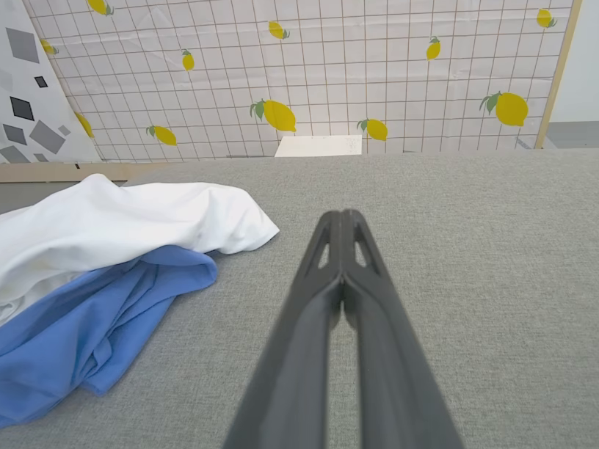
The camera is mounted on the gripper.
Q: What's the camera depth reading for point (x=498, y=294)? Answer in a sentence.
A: That's 24.8 centimeters.
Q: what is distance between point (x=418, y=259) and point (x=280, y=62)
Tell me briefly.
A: Roughly 69.3 centimeters.
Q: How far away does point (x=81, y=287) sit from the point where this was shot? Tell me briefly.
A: About 24.2 centimeters from the camera.
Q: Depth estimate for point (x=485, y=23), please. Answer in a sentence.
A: I'd say 70.1 centimeters.
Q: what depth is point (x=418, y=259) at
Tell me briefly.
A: 28.5 centimeters from the camera.
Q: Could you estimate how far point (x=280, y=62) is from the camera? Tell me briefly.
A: Maybe 82.7 centimeters.
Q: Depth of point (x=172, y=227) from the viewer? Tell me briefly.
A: Somewhere near 26.2 centimeters.
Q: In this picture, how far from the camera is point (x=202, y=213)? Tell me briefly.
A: About 28.2 centimeters.
